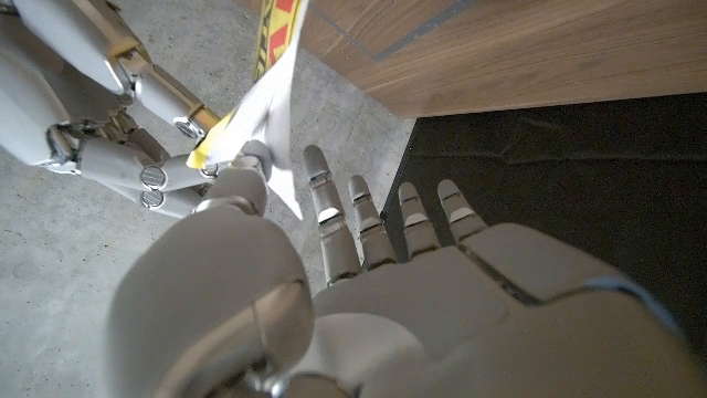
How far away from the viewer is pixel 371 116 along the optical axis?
0.845 m

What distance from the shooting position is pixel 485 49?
1.301 ft

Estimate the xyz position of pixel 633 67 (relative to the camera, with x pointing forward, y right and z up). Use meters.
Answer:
(0.309, 0.358, 0.159)

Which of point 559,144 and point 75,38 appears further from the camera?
point 559,144

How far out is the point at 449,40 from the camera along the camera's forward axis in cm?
41.8

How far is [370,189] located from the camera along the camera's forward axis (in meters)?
0.915

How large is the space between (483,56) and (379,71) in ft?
0.915

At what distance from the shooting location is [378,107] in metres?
0.846

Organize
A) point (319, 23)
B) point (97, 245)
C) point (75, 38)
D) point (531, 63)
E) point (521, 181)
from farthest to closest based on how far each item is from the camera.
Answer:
1. point (97, 245)
2. point (319, 23)
3. point (521, 181)
4. point (531, 63)
5. point (75, 38)

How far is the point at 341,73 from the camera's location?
764 millimetres

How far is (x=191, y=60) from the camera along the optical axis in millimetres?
638

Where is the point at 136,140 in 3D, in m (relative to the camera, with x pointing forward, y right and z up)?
(0.190, -0.164, 0.046)

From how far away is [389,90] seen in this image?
0.706 metres

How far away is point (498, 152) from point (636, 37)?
0.878 ft

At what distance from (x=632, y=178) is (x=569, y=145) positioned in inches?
4.01

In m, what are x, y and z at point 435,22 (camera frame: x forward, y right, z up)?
(0.395, 0.140, 0.270)

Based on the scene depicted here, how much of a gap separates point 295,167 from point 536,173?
62.7 cm

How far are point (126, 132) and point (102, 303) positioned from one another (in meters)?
0.800

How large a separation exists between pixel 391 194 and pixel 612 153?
56.3 centimetres

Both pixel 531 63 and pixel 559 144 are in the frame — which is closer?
pixel 531 63

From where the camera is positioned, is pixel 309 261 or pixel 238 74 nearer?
pixel 238 74

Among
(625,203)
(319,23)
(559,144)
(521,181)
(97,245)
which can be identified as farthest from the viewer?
(97,245)

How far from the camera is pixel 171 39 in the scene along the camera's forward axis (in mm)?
615
